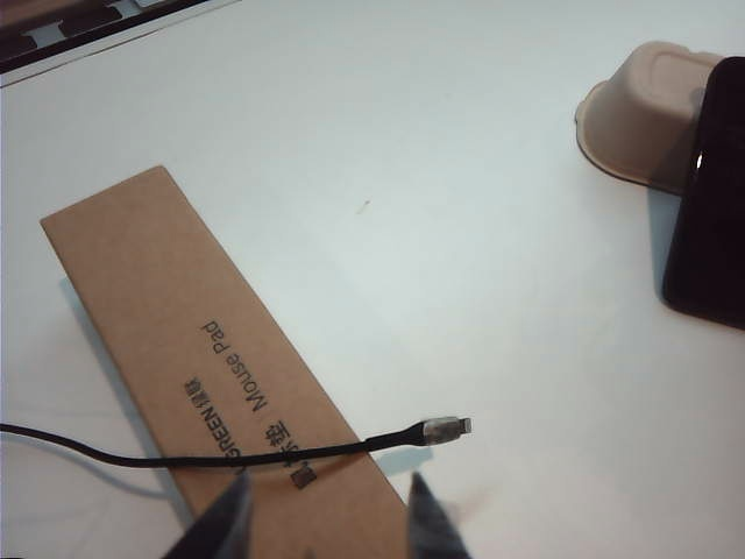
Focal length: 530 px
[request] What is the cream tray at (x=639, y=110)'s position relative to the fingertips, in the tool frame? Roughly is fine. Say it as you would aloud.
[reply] seven inches to the right, then zero inches up, then twelve inches forward
